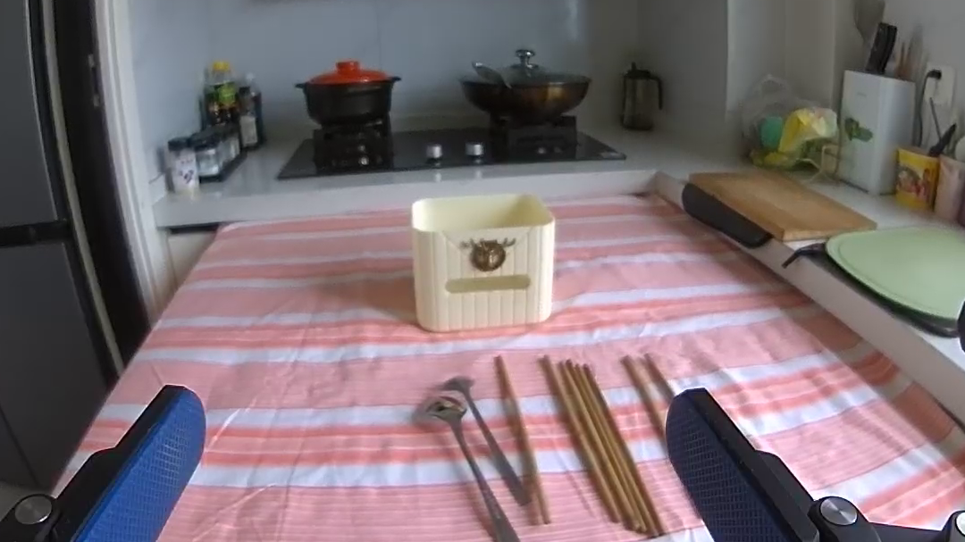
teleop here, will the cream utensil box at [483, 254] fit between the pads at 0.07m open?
no
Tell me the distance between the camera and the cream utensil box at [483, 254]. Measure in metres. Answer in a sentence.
The z-distance from the camera to the cream utensil box at [483, 254] is 0.606m.
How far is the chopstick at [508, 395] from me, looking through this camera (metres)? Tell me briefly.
From the lens, the chopstick at [508, 395] is about 0.518m away.
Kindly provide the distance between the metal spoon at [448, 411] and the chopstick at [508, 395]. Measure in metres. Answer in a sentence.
The direct distance between the metal spoon at [448, 411] and the chopstick at [508, 395] works out to 0.063m.
